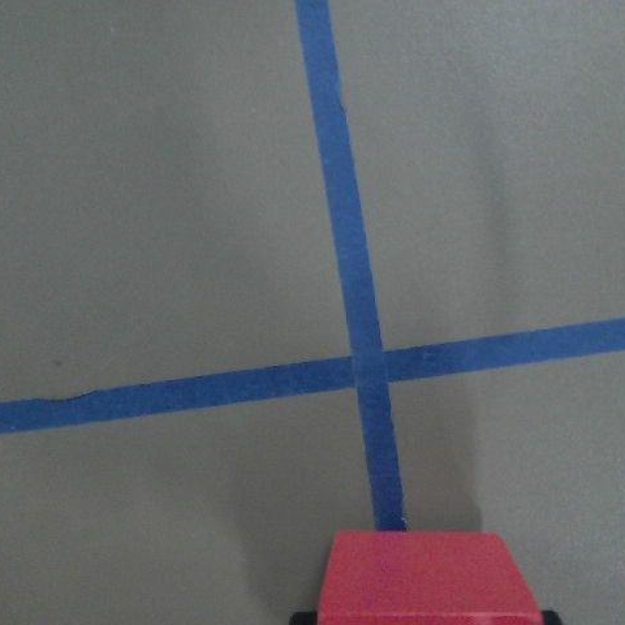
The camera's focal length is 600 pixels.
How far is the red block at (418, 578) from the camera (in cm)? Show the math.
Physical size ≈ 5.1 cm
Endpoints: (324, 578), (525, 578)
Size in the image = 525 - 324 = 201 px
Depth = focal length · physical size / size in the image = 600 · 5.1 / 201 = 15.2 cm
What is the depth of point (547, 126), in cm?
18.8
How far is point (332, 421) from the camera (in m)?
0.191
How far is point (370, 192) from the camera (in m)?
0.189
